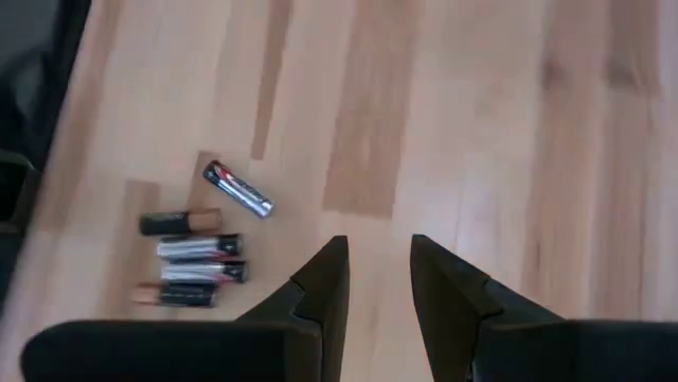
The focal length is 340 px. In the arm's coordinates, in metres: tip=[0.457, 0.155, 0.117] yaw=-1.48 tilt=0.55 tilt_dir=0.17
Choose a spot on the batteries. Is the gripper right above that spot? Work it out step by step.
Batteries: pixel (195, 249)
Spot straight below the gripper: (367, 255)
Gap right in the image ≈ -0.108 m
Gap up in the image ≈ 0.002 m
Image right, in the arm's axes = (cos(yaw), sin(yaw)) = (cos(-1.48), sin(-1.48)) = (0.091, -0.996)
Image up, in the arm's axes = (-sin(yaw), cos(yaw)) = (0.996, 0.091)
Move = gap right · image right + gap up · image up = -0.108 · (0.091, -0.996) + 0.002 · (0.996, 0.091) = (-0.008, 0.108) m
New position = tip + move = (0.457, 0.155) + (-0.008, 0.108) = (0.449, 0.263) m
Length of the move = √((-0.008)² + 0.108²) = 0.108 m
Lined up (within 0.02 m)? 0.108 ≥ 0.02, so no
